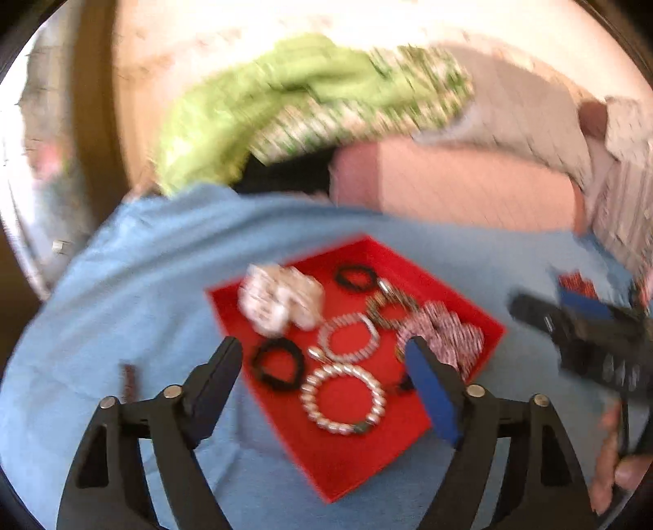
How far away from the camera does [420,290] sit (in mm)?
306

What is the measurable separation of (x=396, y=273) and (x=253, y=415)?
250 mm

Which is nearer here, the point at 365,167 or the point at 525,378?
the point at 525,378

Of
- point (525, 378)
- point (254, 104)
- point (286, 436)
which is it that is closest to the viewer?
point (286, 436)

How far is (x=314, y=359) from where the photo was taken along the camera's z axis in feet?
0.744

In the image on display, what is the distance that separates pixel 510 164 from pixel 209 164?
2.384 ft

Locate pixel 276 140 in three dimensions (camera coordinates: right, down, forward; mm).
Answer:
(-109, -302, 510)

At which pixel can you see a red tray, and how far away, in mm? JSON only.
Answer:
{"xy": [350, 460], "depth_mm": 149}

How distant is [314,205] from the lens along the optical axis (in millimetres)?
490

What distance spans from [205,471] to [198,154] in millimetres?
565

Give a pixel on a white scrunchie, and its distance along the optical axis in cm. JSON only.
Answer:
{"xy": [280, 299], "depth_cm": 24.1}

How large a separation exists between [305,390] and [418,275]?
19.6 cm

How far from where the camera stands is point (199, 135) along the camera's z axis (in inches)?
18.34

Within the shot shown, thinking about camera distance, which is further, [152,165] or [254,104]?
[152,165]

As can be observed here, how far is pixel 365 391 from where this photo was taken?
199 millimetres

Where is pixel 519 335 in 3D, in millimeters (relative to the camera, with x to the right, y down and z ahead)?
(246, 79, 238)

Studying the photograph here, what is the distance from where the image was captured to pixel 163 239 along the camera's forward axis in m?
0.376

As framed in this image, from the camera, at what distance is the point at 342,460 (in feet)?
0.490

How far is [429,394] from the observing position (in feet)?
0.249
